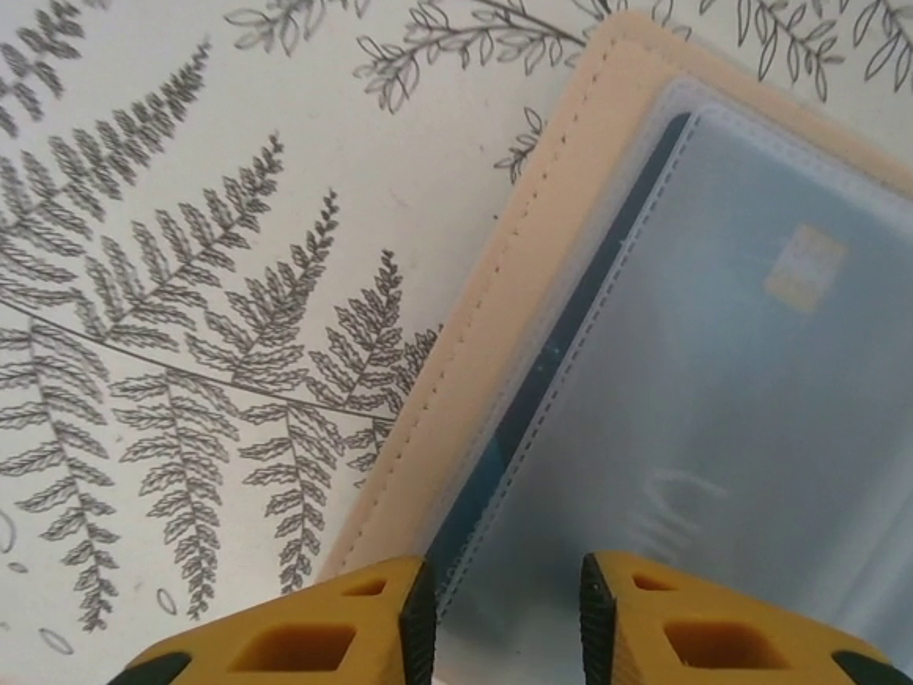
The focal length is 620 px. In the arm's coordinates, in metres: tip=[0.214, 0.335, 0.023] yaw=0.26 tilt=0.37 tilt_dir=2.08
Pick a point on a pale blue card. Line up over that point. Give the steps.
Pale blue card: at (756, 392)
Spot straight below the gripper: (513, 562)
Offset right in the image ≈ 0.037 m
Offset up in the image ≈ 0.029 m
Image right, in the arm's axes = (cos(yaw), sin(yaw)) = (cos(0.26), sin(0.26)) = (0.966, 0.257)
Image up, in the arm's axes = (-sin(yaw), cos(yaw)) = (-0.257, 0.966)
Move = offset right * image right + offset up * image up = 0.037 * (0.966, 0.257) + 0.029 * (-0.257, 0.966) = (0.028, 0.038) m
Goal = tip + move = (0.214, 0.335) + (0.028, 0.038) = (0.242, 0.373) m
Distance to move = sqrt(0.028^2 + 0.038^2) = 0.047 m
Lined up before the move (within 0.02 m)? 0.047 >= 0.02, so no
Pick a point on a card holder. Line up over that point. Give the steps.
Card holder: at (520, 266)
Spot straight below the gripper: (513, 562)
Offset right in the image ≈ 0.001 m
Offset up in the image ≈ 0.047 m
Image right, in the arm's axes = (cos(yaw), sin(yaw)) = (cos(0.26), sin(0.26)) = (0.966, 0.257)
Image up, in the arm's axes = (-sin(yaw), cos(yaw)) = (-0.257, 0.966)
Move = offset right * image right + offset up * image up = 0.001 * (0.966, 0.257) + 0.047 * (-0.257, 0.966) = (-0.011, 0.046) m
Goal = tip + move = (0.214, 0.335) + (-0.011, 0.046) = (0.203, 0.381) m
Distance to move = sqrt((-0.011)^2 + 0.046^2) = 0.047 m
Lined up before the move (within 0.02 m)? 0.047 >= 0.02, so no
